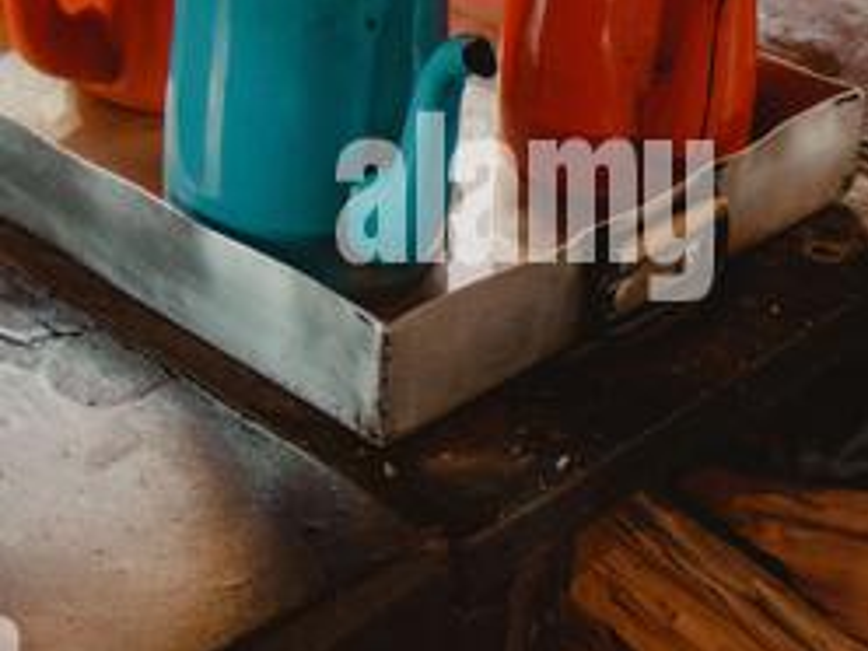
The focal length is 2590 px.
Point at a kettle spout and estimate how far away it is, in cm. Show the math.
Pixel: (418, 169)
Edges: (376, 264), (470, 36)
Span in the image = √((470 - 376)² + (264 - 36)²) = 247 px
Actual span ≈ 10.3 cm
Distance from the camera = focal length · actual span / span in the image = 2590 · 10.3 / 247 = 108.0 cm
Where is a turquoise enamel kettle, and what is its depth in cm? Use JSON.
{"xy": [309, 15], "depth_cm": 107.3}
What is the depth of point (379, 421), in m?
1.087
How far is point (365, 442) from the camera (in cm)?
110.0
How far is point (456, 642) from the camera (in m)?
1.219
